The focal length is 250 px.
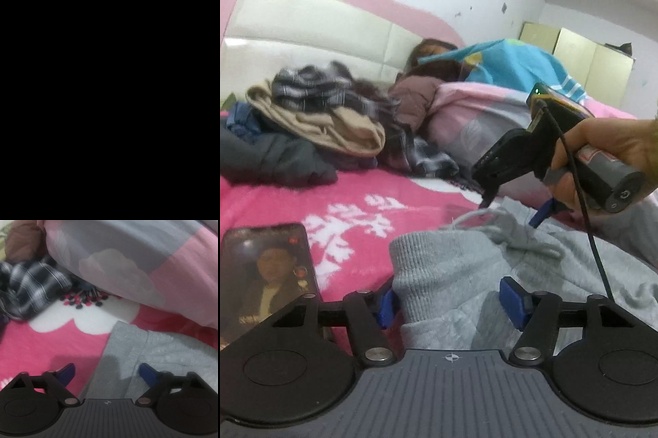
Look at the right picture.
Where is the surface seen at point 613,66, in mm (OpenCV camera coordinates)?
(1449, -1306, 1464)

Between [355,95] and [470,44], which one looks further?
[470,44]

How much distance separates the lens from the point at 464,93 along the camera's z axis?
0.47 meters

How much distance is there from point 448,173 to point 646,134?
1.145 ft

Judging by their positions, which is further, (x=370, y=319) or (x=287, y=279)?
(x=287, y=279)

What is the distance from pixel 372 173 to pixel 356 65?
66.2cm

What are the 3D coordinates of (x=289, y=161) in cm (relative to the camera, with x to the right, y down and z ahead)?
(-17.1, -6.5, 24.7)

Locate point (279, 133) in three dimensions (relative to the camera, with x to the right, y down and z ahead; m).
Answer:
(-0.205, -0.108, 0.264)

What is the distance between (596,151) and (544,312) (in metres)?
0.19

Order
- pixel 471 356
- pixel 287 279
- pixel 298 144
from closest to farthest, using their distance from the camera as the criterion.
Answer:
pixel 471 356, pixel 287 279, pixel 298 144

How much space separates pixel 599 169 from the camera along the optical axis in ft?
0.63

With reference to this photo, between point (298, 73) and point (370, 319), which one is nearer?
point (370, 319)

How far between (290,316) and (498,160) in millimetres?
260

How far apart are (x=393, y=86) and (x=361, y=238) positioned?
0.47 meters

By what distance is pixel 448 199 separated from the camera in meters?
0.39

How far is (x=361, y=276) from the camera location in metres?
0.18

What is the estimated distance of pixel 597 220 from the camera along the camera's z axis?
1.309 feet

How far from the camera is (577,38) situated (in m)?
1.51

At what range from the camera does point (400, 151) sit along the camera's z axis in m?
0.40

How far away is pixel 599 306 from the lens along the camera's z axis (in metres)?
0.08

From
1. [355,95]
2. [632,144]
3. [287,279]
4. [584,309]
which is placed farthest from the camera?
[355,95]

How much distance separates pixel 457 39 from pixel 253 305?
153.1cm

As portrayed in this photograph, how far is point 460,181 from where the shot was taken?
18.86 inches
